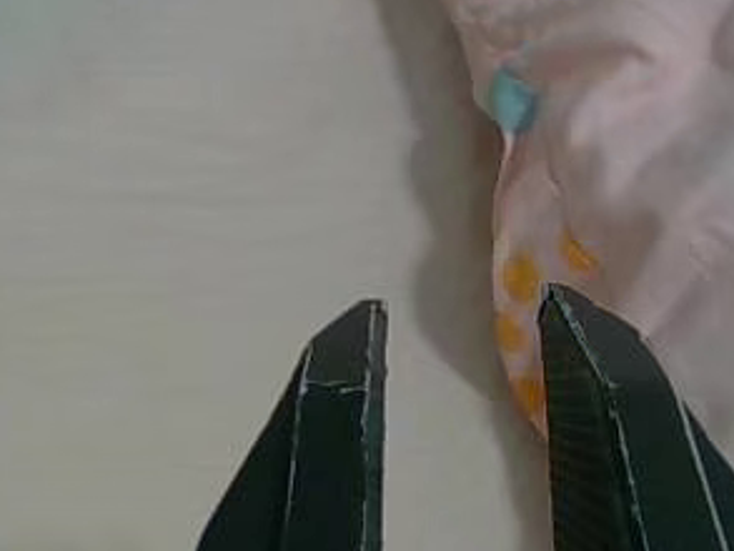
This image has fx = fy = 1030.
How far apart are the surface at (725, 41) and the surface at (730, 131) in real space, point to point? Tell me briefly.
That's roughly 36 millimetres.
Checking: how far is the surface at (53, 437) from my camera right now? Tell me briefly.
That's 342 millimetres.
Please estimate how far the surface at (557, 131) lies from the surface at (542, 121). Tell me briefly.
They're about 13 millimetres apart.
Which one's further back, the surface at (542, 121) or the surface at (730, 131)? Tell me briefly.
The surface at (542, 121) is deeper.
What's farther from the viewpoint: the surface at (725, 41) or the surface at (174, 336)? Tell me briefly.
Farther: the surface at (174, 336)
Estimate the camera's range to the surface at (71, 299). Tell me briefly.
Depth: 373 millimetres.
How far does the surface at (557, 131) lie from the point of view of this shot? Tell me briefly.
329 millimetres from the camera.
How much distance lies between the surface at (71, 299) and the surface at (174, 336), point to point? Tell me briefly.
Around 41 millimetres.
